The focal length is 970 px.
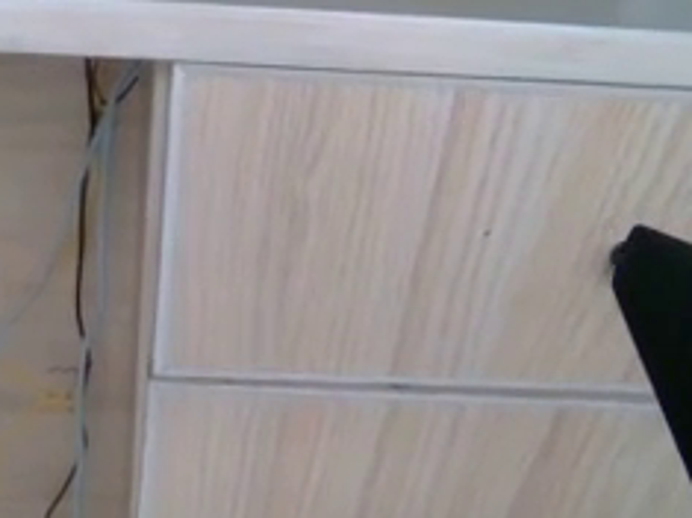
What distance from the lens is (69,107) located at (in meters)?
0.765

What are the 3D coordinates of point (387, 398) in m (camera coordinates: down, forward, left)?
(0.054, 0.370, -0.014)

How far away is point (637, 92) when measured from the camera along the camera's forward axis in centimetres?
30.2

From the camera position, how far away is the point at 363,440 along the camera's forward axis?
38.3 cm

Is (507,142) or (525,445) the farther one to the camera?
(525,445)

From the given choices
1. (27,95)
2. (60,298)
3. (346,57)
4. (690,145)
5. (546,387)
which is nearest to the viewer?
(346,57)

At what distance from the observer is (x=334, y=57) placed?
0.903 ft

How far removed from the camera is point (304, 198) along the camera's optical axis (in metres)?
0.305

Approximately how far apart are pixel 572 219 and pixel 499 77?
2.45 inches

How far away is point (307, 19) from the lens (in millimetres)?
268

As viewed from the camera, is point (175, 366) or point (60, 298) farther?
point (60, 298)

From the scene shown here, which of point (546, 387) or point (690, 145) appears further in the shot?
point (546, 387)

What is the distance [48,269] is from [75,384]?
151mm

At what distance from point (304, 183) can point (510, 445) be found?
0.160 m

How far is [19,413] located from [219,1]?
2.627ft

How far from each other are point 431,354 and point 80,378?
2.182ft

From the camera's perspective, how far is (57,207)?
0.820m

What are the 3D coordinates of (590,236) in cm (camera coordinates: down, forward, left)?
(-0.7, 33.5, -7.9)

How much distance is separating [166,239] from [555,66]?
0.430 ft

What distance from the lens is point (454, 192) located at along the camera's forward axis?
0.313 metres

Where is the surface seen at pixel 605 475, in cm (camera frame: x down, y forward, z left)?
(9.2, 42.0, -10.7)

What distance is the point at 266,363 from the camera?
0.349 meters

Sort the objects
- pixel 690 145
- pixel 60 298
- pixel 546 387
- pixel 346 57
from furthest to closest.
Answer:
pixel 60 298 → pixel 546 387 → pixel 690 145 → pixel 346 57
